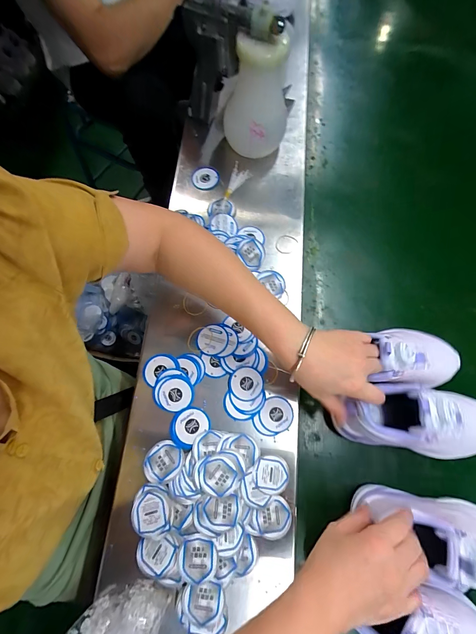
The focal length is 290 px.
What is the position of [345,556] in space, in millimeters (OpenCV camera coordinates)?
(101, 225, 275)

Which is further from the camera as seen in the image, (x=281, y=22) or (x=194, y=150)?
(x=194, y=150)

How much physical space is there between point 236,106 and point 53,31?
0.386 meters

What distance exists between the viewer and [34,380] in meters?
0.256

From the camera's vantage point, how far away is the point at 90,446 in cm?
34.0

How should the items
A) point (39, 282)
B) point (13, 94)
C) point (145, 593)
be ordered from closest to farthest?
point (39, 282) → point (145, 593) → point (13, 94)

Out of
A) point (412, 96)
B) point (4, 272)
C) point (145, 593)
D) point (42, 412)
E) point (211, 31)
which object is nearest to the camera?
point (4, 272)

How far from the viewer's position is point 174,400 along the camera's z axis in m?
0.406

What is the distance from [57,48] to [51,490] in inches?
31.33

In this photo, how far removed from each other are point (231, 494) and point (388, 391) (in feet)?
0.790

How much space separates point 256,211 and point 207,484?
0.468 meters

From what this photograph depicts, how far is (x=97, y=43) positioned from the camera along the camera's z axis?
49.1 cm

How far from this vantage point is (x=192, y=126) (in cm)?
56.6

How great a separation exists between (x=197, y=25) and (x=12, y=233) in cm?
38.6

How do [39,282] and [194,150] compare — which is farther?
[194,150]

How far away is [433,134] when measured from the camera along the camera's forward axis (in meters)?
0.561

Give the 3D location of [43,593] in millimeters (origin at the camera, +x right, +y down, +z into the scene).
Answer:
(-302, 431, 455)

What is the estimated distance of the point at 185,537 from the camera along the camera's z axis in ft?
1.160

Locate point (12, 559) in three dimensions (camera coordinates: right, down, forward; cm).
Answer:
(-18.4, 19.8, 23.9)

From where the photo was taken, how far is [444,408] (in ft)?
1.095

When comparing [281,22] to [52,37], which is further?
[52,37]

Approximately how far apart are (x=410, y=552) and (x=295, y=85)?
0.686 meters

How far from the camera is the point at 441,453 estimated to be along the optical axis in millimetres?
391
